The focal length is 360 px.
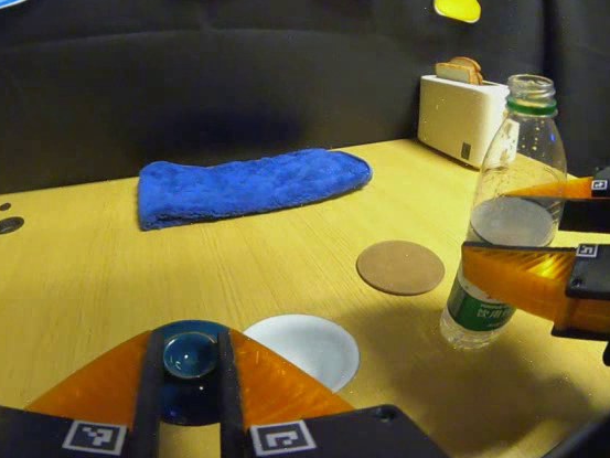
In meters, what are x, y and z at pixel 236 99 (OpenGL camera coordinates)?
(-0.097, 0.223, -0.499)

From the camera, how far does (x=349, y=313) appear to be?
309mm

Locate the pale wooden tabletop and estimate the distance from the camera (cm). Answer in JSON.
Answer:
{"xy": [28, 300], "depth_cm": 26.8}

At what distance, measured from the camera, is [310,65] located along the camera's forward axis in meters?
0.514

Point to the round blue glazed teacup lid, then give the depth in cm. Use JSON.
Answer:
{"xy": [188, 351], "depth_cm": 12.9}

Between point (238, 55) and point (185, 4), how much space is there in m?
0.117

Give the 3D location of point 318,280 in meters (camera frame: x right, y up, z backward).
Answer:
(0.015, -0.058, -0.349)

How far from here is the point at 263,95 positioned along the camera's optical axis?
514 millimetres

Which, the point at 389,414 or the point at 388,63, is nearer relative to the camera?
the point at 389,414

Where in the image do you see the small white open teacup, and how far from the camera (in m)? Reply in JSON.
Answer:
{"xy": [305, 349], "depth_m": 0.233}

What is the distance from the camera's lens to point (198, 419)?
11.3cm

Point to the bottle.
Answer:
(501, 210)

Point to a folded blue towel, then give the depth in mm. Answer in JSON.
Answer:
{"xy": [248, 185], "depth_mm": 501}

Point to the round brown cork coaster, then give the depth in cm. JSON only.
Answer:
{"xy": [402, 267], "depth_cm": 36.4}

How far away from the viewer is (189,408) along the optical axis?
0.114 metres

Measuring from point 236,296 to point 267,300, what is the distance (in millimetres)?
30

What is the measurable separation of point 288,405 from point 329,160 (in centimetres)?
47.7

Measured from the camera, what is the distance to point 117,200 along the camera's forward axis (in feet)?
1.547

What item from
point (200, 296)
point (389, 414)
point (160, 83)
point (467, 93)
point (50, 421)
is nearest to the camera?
point (50, 421)

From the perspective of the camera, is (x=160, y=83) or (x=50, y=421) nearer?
(x=50, y=421)

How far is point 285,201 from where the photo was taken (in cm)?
46.6

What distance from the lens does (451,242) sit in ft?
1.336

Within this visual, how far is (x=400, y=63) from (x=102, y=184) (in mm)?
597
